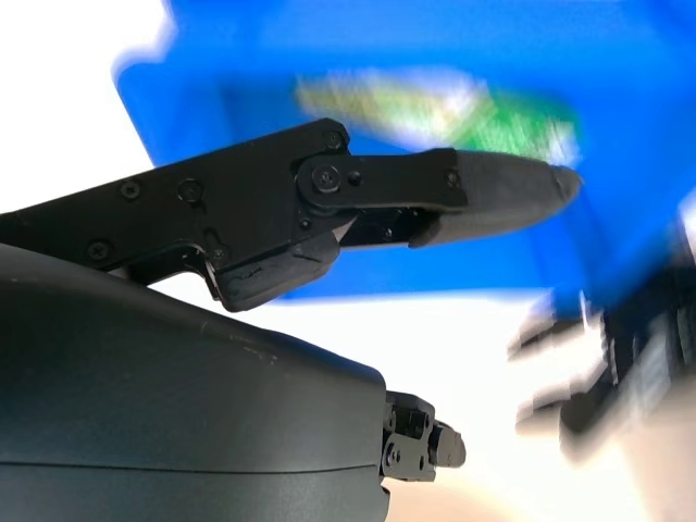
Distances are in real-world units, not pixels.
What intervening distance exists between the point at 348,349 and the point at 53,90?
12.68 inches

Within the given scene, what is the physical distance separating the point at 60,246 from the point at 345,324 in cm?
34.4

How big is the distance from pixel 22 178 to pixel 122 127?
8.2 centimetres

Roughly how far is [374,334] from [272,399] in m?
0.354

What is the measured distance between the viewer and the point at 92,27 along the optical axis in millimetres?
190

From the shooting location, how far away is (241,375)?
0.068 metres

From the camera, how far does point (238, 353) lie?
0.068 m

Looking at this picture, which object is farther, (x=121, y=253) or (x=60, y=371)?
(x=121, y=253)

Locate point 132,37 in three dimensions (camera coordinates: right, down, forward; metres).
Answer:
(-0.103, -0.103, 0.194)

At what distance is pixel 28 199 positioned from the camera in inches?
10.46

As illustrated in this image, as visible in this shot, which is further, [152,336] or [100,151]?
[100,151]

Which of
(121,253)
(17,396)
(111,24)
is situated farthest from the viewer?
(111,24)

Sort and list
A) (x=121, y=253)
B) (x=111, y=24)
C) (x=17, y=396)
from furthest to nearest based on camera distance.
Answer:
(x=111, y=24) > (x=121, y=253) > (x=17, y=396)

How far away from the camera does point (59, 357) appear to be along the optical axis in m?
0.052

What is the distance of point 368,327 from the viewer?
0.411 metres

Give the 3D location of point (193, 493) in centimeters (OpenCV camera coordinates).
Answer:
(-2.4, 3.4, 6.2)

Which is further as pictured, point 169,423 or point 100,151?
point 100,151

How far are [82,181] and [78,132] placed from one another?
38mm

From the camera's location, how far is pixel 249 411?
6.9 cm

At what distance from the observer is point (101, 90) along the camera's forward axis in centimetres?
21.0

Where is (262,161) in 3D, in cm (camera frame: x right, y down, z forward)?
(-1.9, -2.0, 8.4)

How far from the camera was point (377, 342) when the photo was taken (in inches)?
16.92
